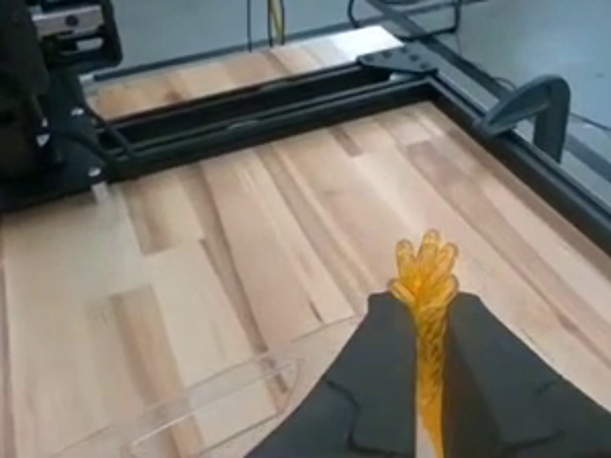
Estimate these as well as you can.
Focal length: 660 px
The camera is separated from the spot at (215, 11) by 3011 millimeters.
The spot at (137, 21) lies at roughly 2982 millimeters from the camera.
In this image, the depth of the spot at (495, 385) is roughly 72 millimeters.
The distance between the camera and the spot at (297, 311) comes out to 431 millimeters.
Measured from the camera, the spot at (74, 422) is 380 millimeters away.
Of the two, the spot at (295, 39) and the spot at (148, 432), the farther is the spot at (295, 39).
